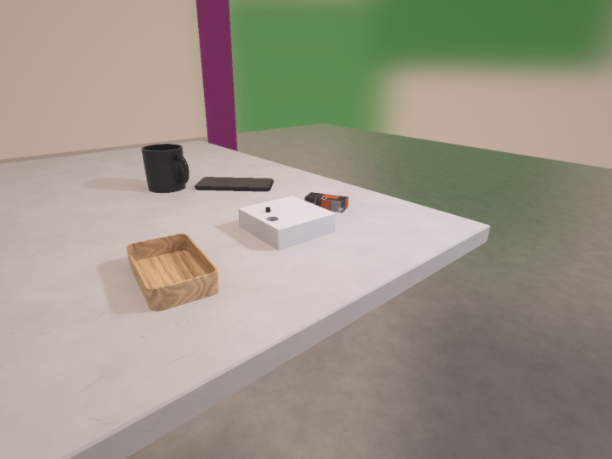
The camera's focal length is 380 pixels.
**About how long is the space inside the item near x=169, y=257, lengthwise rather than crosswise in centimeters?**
11.6 centimetres

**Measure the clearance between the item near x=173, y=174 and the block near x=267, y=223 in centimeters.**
19.5 centimetres

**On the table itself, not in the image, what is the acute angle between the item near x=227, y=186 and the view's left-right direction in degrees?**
2°

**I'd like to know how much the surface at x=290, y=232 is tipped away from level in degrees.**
90°

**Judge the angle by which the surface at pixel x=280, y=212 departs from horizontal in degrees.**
0°

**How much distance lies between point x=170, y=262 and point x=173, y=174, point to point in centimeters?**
30.0 centimetres

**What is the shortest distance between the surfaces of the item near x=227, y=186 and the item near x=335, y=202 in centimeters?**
10.0 centimetres

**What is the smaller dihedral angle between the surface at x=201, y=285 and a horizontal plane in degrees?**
90°

